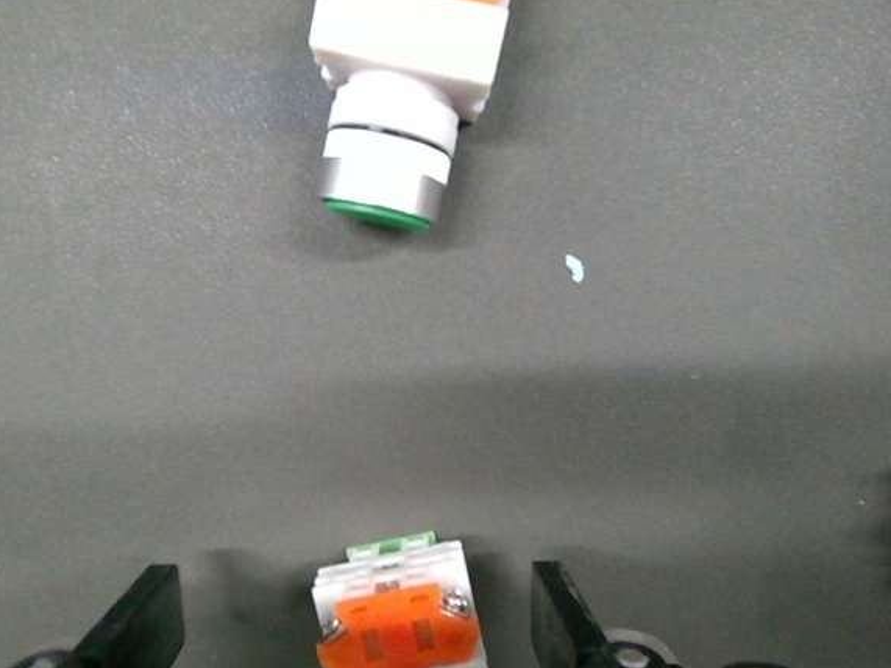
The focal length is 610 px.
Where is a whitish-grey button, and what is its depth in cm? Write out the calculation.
Pixel: (398, 648)
Edge pixels: (320, 663), (479, 631)
Size in the image = √((479 - 320)² + (663 - 631)²) = 162 px
Real size ≈ 3.6 cm
Depth = focal length × real size / size in the image = 610 × 3.6 / 162 = 13.6 cm
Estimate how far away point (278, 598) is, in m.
0.17
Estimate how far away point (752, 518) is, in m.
0.16
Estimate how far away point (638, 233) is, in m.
0.15
